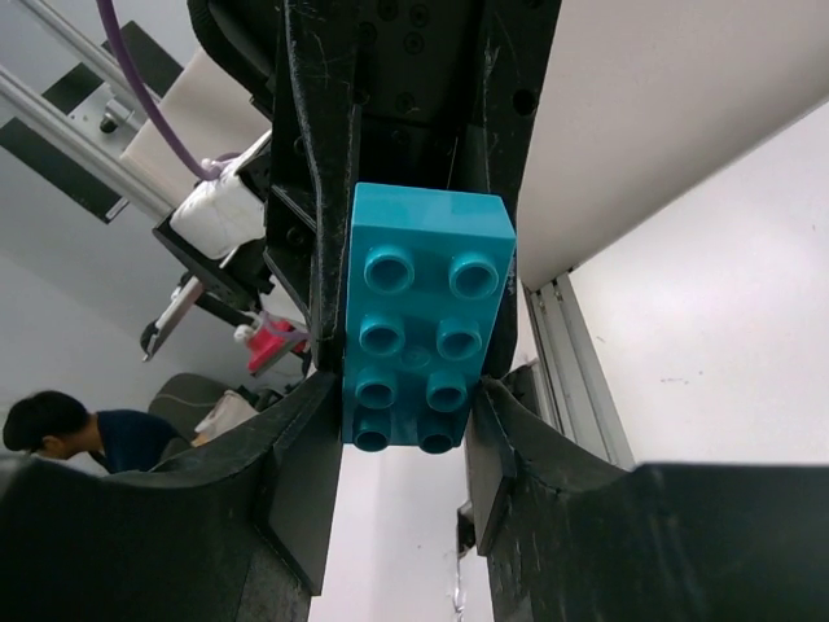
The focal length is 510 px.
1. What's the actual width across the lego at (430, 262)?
3.1 cm
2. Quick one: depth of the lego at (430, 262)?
9.7 cm
